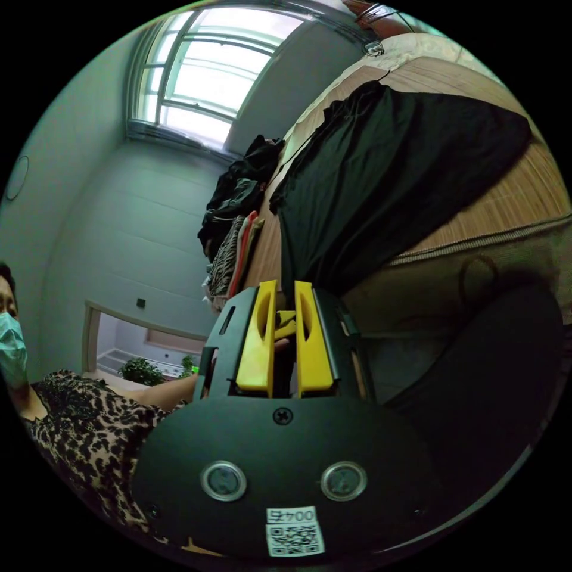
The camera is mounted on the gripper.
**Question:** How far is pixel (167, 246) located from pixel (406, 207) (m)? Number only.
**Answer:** 2.91

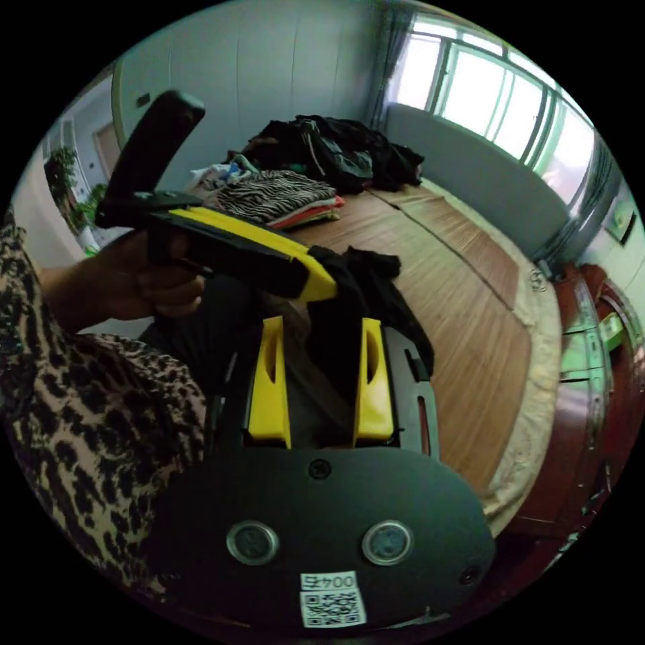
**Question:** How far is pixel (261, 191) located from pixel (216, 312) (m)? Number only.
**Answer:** 0.55

